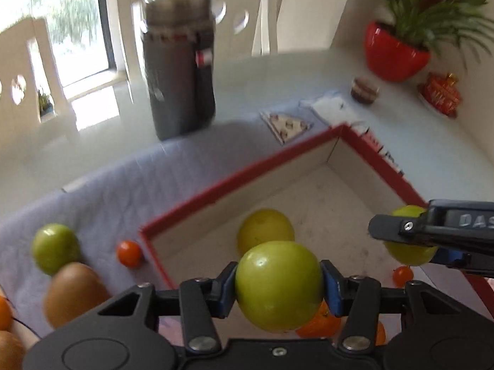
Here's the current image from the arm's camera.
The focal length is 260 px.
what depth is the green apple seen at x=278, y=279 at 112 mm
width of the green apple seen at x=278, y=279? 42 mm
